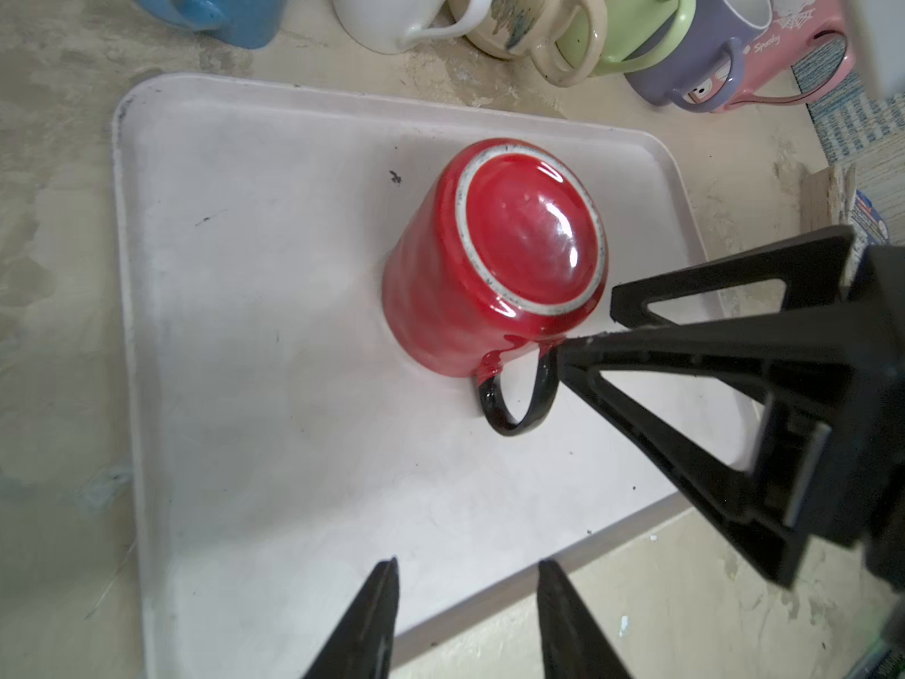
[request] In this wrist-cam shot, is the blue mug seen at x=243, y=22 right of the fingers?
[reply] Nope.
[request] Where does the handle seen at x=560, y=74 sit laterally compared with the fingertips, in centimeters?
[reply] Right: 6.1 centimeters.
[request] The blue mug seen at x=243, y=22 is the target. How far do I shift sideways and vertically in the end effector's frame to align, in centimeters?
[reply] Left: 11.2 centimeters and up: 13.0 centimeters.
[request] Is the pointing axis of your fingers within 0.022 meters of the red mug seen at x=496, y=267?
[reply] Nope.
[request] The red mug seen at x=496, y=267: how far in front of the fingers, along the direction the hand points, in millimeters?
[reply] Around 68 millimeters.
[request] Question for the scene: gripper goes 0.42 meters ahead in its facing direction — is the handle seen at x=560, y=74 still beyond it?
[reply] Nope.
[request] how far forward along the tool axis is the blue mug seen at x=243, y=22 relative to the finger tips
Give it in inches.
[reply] Around 6.6 inches.
